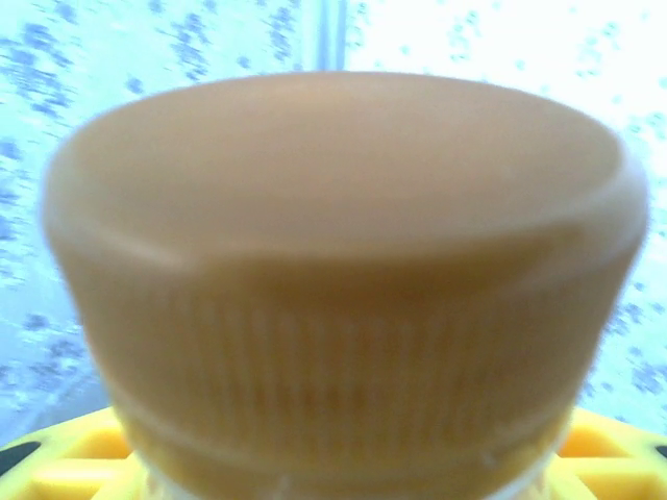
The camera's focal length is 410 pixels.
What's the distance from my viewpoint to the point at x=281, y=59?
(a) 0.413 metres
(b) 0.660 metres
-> (a) 0.413 metres
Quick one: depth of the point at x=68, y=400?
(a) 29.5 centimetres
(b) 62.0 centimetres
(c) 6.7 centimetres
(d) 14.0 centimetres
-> (a) 29.5 centimetres
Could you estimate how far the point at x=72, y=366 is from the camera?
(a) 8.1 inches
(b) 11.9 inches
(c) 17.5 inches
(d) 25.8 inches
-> (b) 11.9 inches
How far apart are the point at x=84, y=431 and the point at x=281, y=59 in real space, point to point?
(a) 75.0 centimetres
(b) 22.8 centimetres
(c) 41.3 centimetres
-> (c) 41.3 centimetres
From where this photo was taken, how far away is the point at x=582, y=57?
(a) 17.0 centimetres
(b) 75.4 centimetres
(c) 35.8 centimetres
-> (c) 35.8 centimetres
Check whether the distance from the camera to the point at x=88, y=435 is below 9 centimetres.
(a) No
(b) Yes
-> (b) Yes
